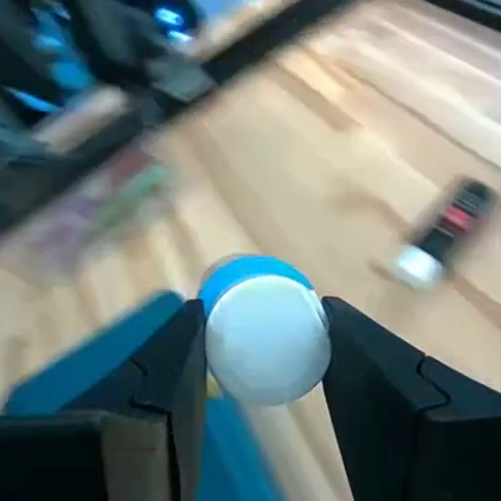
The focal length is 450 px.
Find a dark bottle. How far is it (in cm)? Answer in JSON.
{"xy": [443, 230], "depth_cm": 35.7}
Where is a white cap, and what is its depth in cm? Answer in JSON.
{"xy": [266, 338], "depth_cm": 9.4}
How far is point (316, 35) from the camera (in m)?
0.624
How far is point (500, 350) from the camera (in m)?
0.323
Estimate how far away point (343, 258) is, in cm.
41.4
